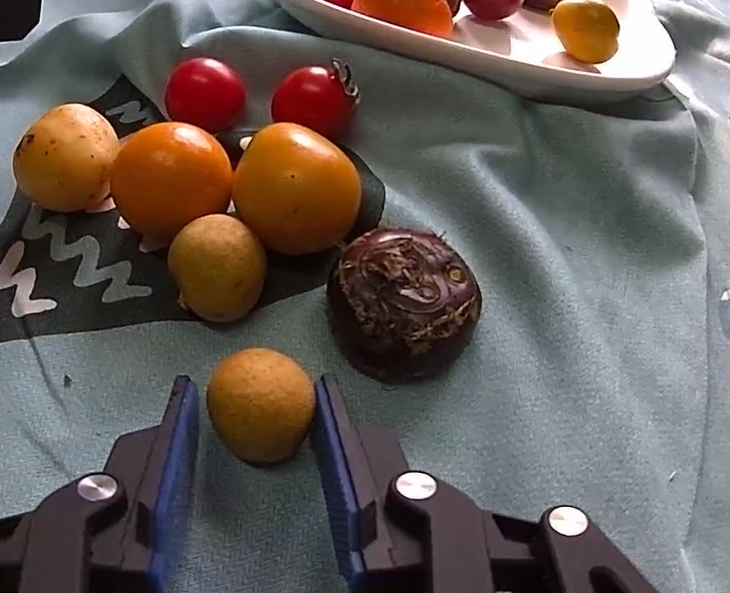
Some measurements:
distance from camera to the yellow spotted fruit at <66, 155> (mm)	137
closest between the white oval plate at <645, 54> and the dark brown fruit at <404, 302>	dark brown fruit
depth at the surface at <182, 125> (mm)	142
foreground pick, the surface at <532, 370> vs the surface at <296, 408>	surface at <296, 408>
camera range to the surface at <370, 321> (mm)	126
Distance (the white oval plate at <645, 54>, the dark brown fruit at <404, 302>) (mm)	233
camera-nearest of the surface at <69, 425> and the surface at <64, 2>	surface at <69, 425>
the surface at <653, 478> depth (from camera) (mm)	117
